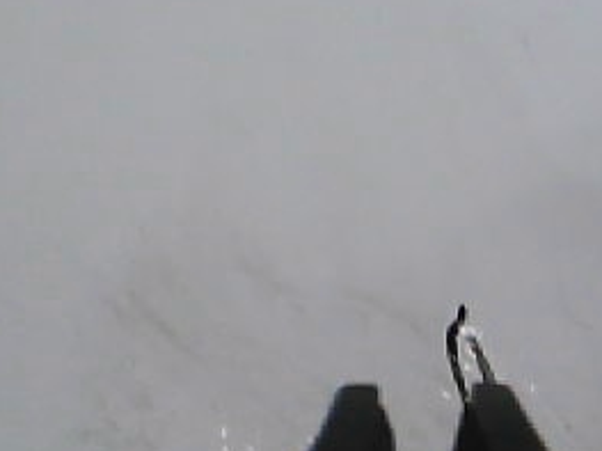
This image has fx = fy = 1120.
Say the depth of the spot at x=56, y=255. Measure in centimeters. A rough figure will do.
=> About 31 centimeters.
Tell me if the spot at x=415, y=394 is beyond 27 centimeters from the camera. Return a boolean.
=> True
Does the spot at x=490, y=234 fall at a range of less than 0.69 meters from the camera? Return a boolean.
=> True
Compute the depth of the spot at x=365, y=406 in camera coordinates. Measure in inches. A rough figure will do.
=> It's about 4 inches away.
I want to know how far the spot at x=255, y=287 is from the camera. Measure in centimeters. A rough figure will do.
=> Approximately 34 centimeters.
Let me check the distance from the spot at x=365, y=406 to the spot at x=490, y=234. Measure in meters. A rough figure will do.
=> Straight line: 0.29 meters.
